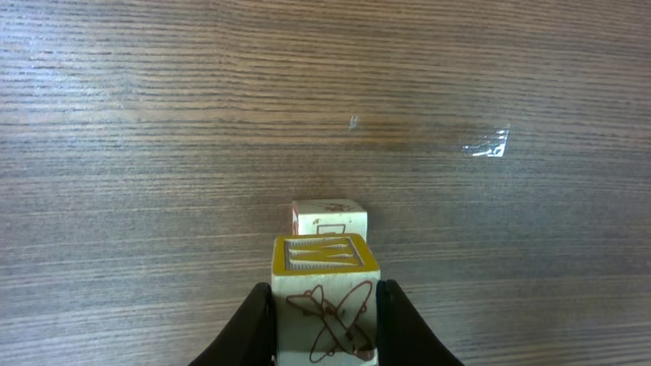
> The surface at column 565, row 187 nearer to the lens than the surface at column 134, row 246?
no
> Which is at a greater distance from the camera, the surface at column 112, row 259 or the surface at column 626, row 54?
surface at column 626, row 54
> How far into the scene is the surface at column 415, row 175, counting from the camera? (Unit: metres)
0.18
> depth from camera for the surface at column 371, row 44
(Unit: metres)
0.16
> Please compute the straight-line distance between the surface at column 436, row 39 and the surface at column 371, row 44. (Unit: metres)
0.03
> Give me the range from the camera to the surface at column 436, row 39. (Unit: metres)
0.17
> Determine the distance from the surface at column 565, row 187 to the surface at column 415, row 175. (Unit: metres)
0.10
